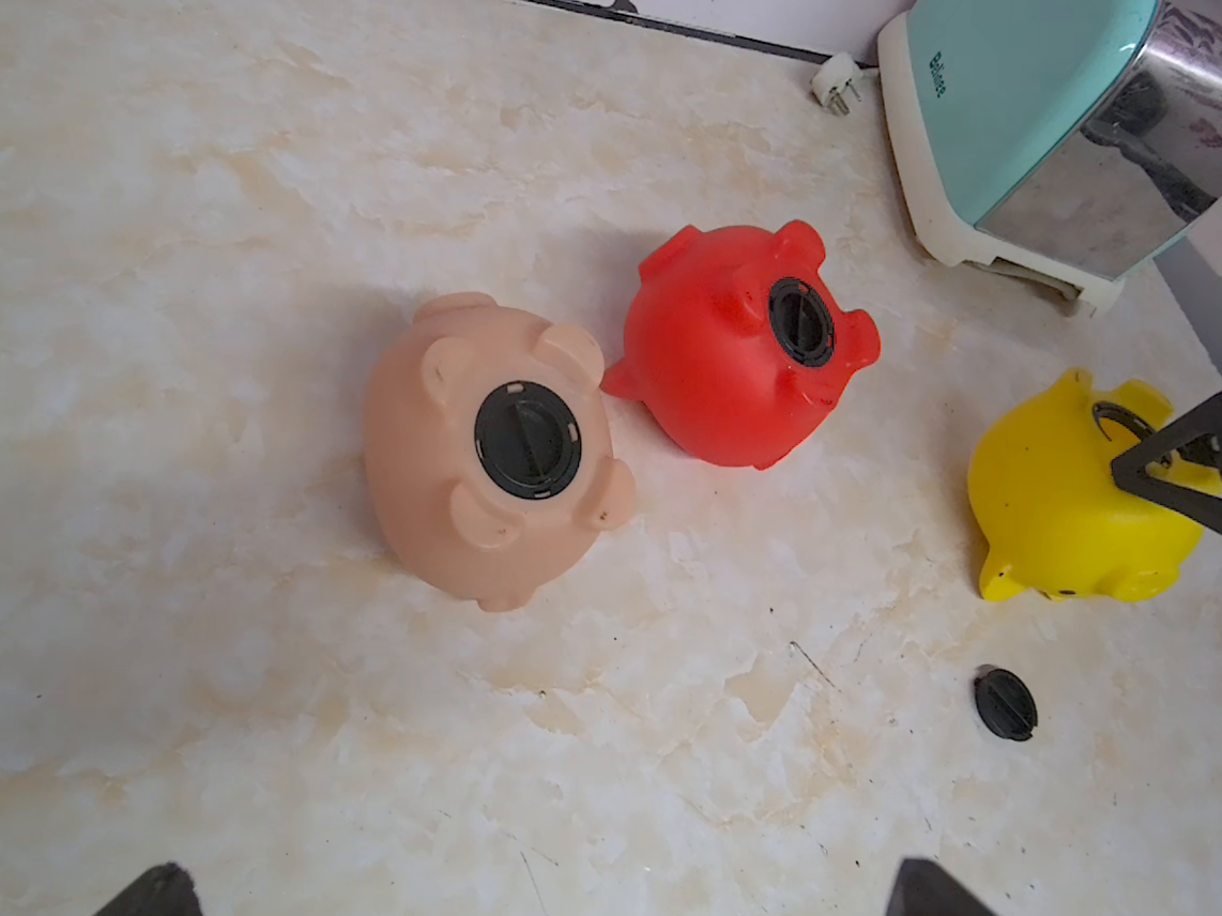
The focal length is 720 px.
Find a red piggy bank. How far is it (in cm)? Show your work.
Position in the image: (744, 342)
Edges: (648, 257), (827, 413)
Apparent size = √((827 − 648)² + (413 − 257)²) = 237 px
Real size ≈ 11.5 cm
Distance from the camera = focal length × real size / apparent size = 720 × 11.5 / 237 = 34.9 cm
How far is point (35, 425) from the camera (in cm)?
31.0
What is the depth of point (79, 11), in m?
0.40
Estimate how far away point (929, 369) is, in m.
0.51
